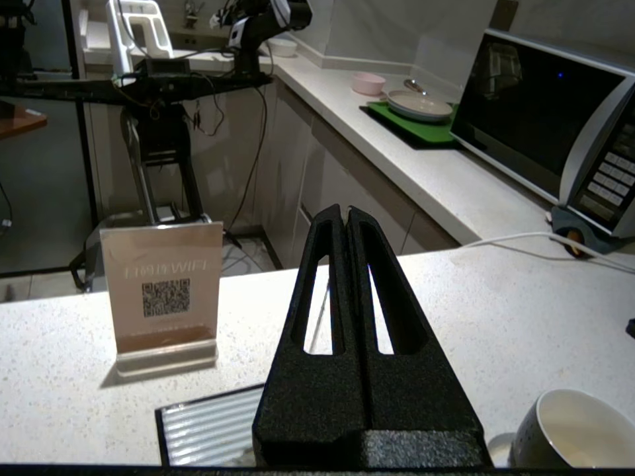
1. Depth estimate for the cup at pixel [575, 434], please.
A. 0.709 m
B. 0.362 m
B.
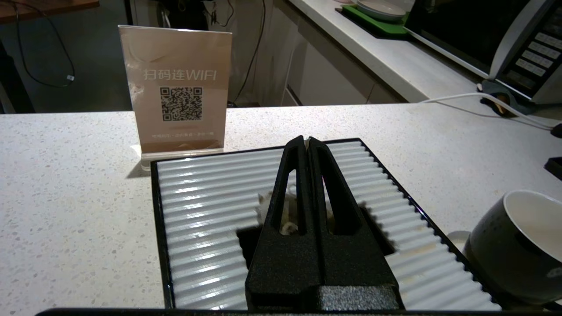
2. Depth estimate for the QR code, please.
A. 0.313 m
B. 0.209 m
A.
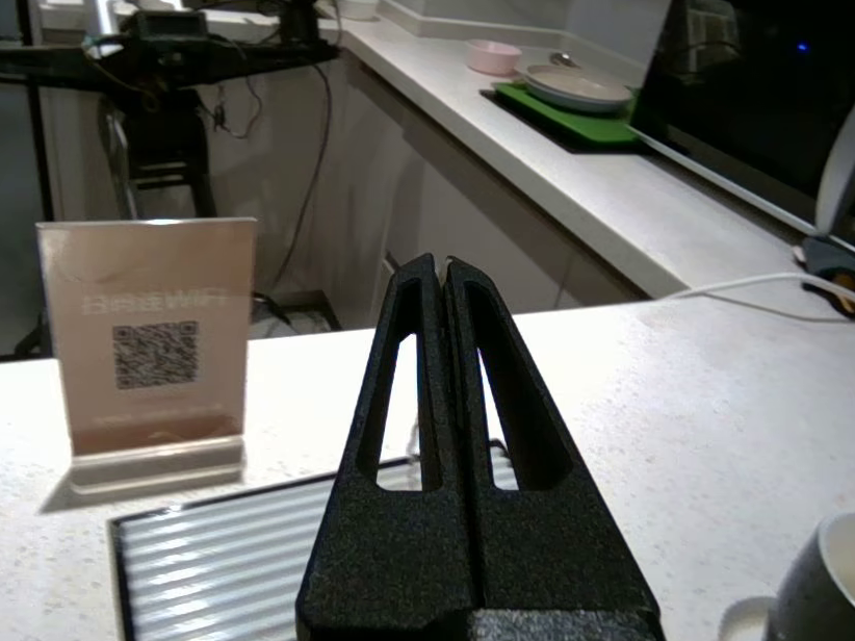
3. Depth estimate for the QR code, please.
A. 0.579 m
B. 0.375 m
B.
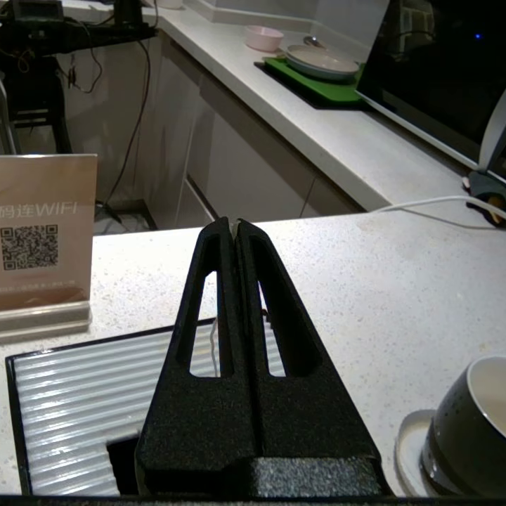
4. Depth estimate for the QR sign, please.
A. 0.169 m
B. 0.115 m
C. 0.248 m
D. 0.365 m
D.
